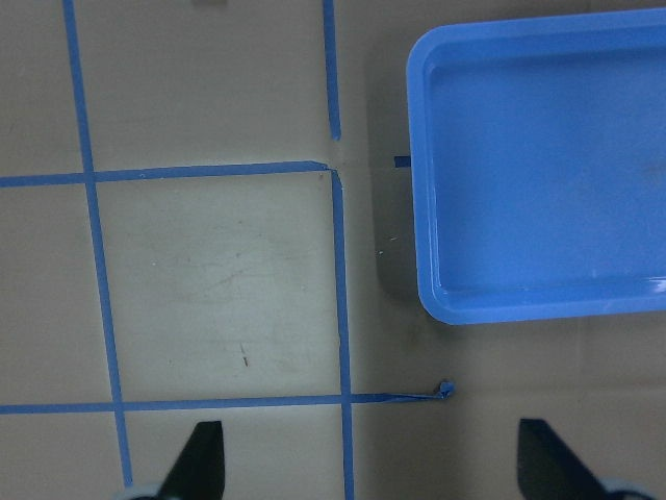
<question>What horizontal-and-vertical displacement aligns the gripper with the tray near (537,115)? [cm] Roughly is fine. Write numbers in words.</question>
<answer>right by seventeen centimetres / up by fifteen centimetres</answer>
<question>how far do I still have to push forward to be even with the tray near (537,115)
[cm] Roughly is fine. Write numbers in words.</question>
<answer>thirty-one centimetres</answer>
